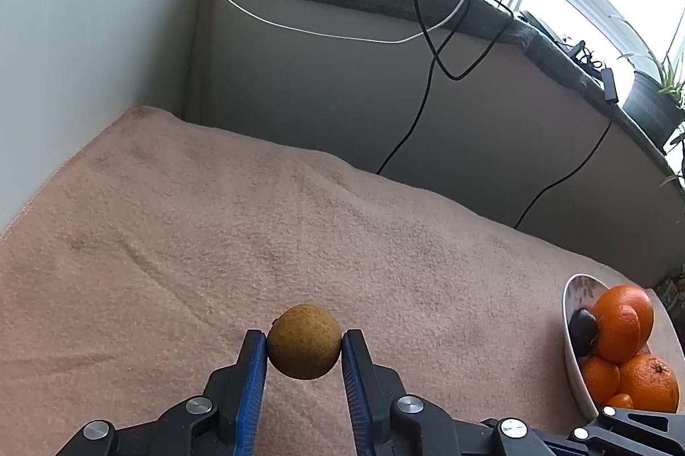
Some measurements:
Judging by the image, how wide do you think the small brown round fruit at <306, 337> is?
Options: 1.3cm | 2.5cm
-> 2.5cm
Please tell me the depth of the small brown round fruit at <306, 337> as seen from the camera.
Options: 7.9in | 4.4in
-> 4.4in
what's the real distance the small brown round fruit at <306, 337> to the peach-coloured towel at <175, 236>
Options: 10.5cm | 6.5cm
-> 10.5cm
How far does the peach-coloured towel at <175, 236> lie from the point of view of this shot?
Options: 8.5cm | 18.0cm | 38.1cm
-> 18.0cm
